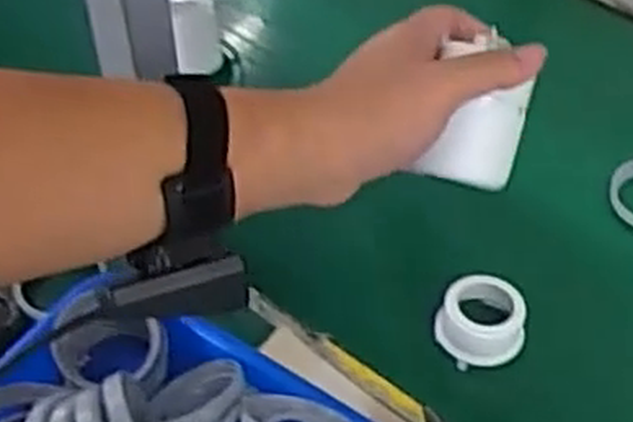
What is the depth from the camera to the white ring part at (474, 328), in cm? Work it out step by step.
Edges: (479, 274), (479, 368)
Real size across the line of sight ≈ 5.8 cm
Apparent size = 368 - 274 = 94 px
Focal length ≈ 1050 px
Depth = focal length · real size / apparent size = 1050 · 5.8 / 94 = 64.8 cm
